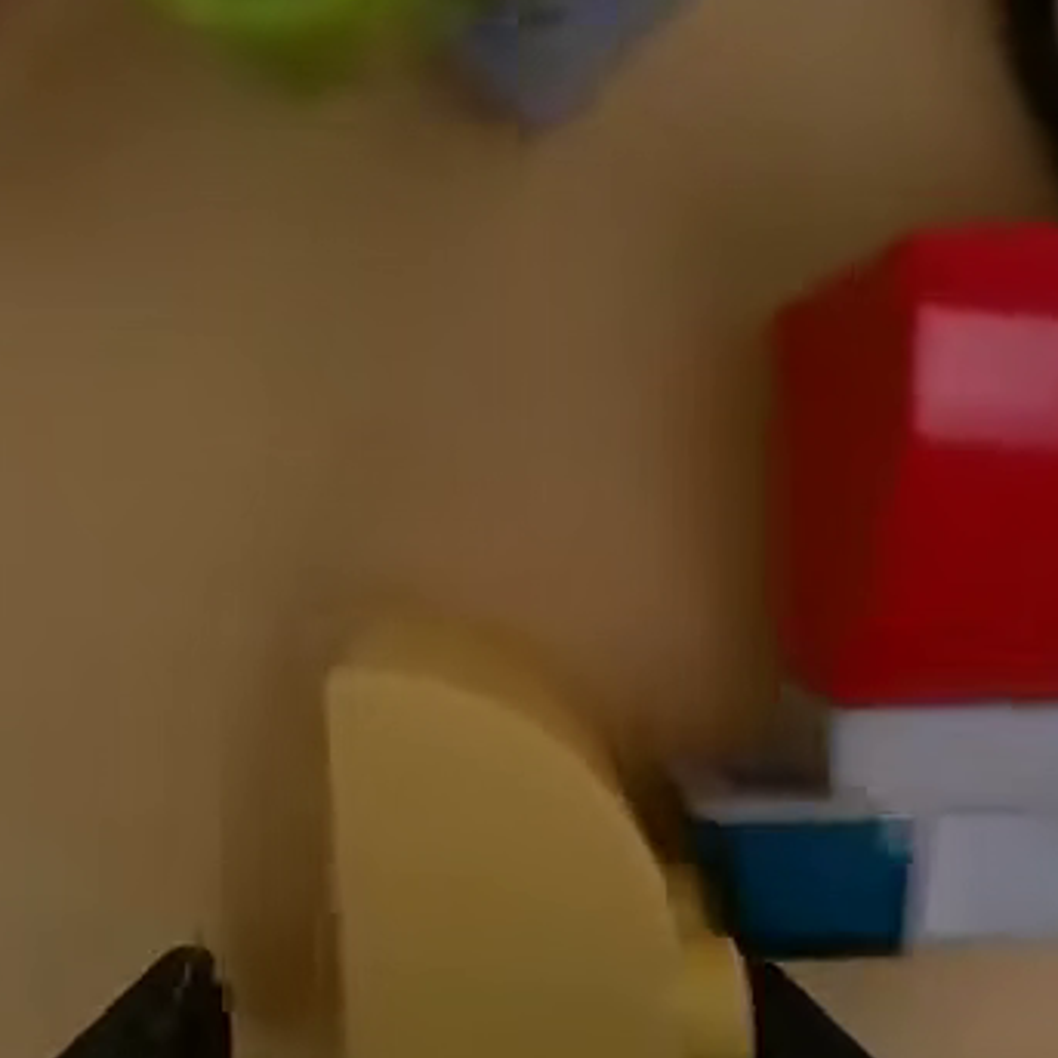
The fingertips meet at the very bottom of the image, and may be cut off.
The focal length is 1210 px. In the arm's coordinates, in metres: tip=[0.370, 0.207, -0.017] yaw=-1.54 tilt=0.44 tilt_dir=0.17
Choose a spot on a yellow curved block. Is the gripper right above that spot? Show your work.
Yellow curved block: at (513, 1013)
Where the gripper would land: (452, 1016)
Offset right in the picture ≈ 0.005 m
Offset up in the picture ≈ 0.007 m
Picture right, in the arm's axes = (cos(yaw), sin(yaw)) = (cos(-1.54), sin(-1.54)) = (0.031, -1.000)
Picture up, in the arm's axes = (-sin(yaw), cos(yaw)) = (1.000, 0.031)
Move = offset right × picture right + offset up × picture up = 0.005 × (0.031, -1.000) + 0.007 × (1.000, 0.031) = (0.007, -0.005) m
Goal = tip + move = (0.370, 0.207) + (0.007, -0.005) = (0.377, 0.202) m
Length of the move = √(0.007² + (-0.005)²) = 0.009 m
Lined up (within 0.02 m)? 0.009 < 0.02, so yes
